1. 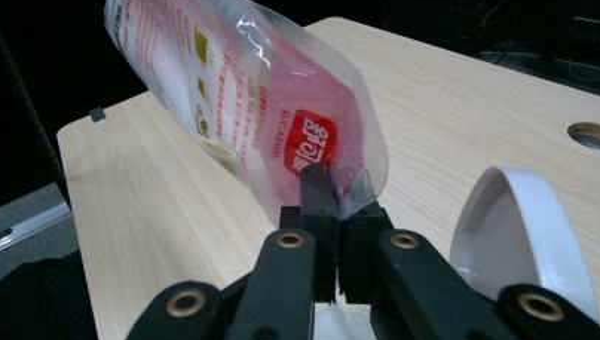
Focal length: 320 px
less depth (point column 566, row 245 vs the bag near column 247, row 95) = point column 566, row 245
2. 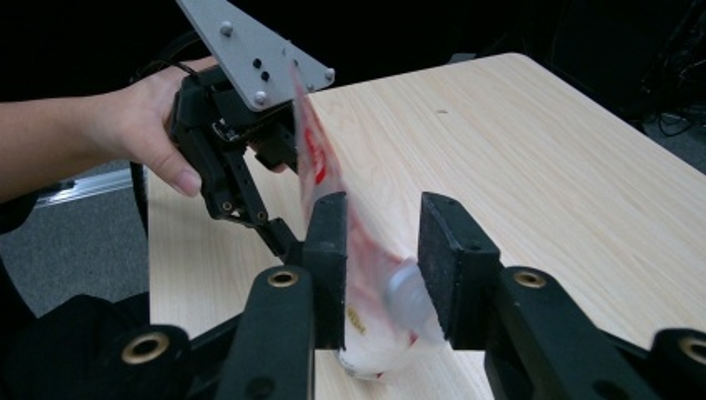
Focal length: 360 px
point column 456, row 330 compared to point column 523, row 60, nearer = point column 456, row 330
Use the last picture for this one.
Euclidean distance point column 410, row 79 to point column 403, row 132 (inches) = 5.2
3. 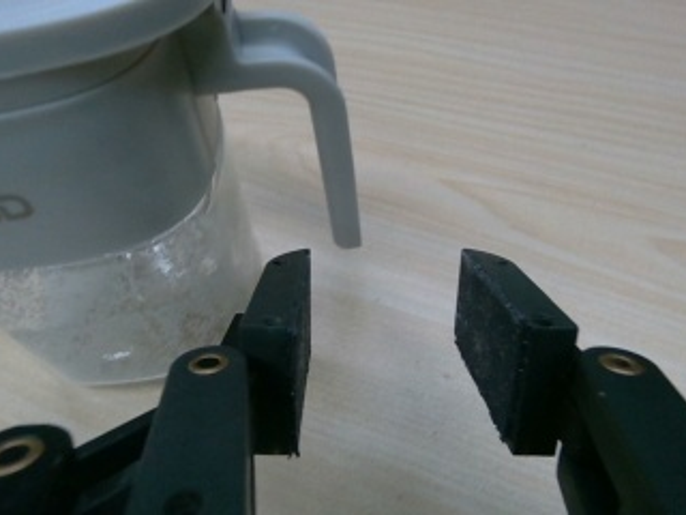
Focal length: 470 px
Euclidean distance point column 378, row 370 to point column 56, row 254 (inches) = 3.9
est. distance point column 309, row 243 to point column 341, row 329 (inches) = 1.6
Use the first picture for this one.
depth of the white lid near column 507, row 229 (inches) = 4.9
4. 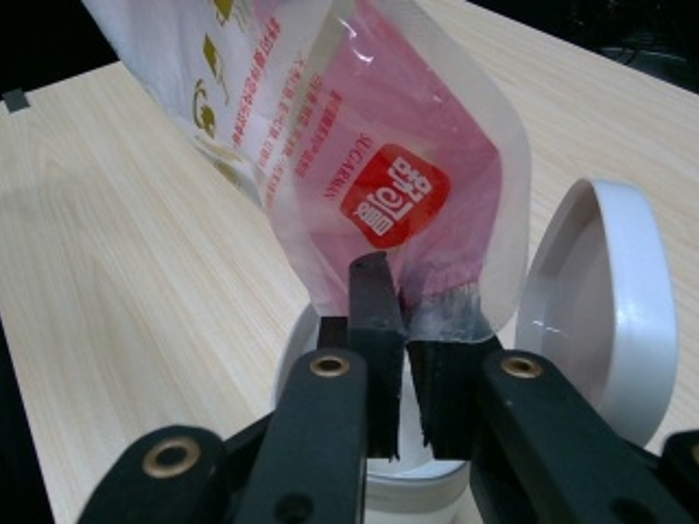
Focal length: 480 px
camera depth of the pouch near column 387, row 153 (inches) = 3.8
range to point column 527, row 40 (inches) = 20.9
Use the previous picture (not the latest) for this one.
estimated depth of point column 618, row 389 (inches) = 2.5
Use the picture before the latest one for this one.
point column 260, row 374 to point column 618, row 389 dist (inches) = 2.0
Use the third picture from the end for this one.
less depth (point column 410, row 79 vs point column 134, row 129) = point column 134, row 129
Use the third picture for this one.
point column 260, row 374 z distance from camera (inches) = 2.9
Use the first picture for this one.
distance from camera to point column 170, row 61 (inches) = 6.5
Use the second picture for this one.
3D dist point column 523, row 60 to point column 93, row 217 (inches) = 49.9
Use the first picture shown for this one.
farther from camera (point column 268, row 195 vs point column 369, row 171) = point column 268, row 195
